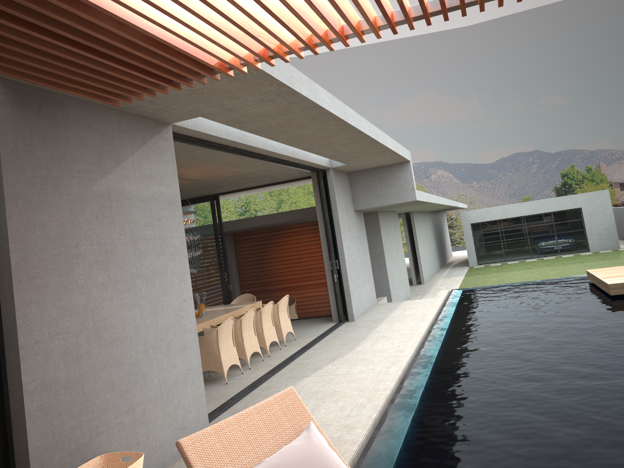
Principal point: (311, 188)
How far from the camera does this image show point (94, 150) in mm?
4606

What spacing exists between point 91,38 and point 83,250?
6.28 feet

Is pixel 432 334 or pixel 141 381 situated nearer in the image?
pixel 141 381

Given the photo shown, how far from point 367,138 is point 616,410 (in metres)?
5.08

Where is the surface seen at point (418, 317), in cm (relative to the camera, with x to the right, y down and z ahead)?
(210, 253, 1060)

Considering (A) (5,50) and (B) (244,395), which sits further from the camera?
(B) (244,395)

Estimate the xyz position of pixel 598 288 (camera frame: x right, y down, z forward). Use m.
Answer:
(5.77, 2.01, 10.87)

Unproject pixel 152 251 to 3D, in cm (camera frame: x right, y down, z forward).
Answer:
(-152, 60, 513)

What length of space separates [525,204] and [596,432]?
2356 centimetres

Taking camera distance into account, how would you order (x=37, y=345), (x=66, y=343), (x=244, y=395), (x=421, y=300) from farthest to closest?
1. (x=421, y=300)
2. (x=244, y=395)
3. (x=66, y=343)
4. (x=37, y=345)

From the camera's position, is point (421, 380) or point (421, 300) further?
point (421, 300)

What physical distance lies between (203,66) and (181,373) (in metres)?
3.06

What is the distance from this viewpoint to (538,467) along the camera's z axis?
381 cm

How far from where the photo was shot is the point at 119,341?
4.50 metres

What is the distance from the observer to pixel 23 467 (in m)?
3.53

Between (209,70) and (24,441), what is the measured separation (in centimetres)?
277

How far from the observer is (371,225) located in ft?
50.7

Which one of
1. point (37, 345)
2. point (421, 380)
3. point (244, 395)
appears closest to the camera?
point (37, 345)

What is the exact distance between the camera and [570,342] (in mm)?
7046

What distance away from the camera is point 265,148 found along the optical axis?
822cm

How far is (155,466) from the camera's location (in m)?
4.65

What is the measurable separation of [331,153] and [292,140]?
192 centimetres

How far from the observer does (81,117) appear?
452 centimetres
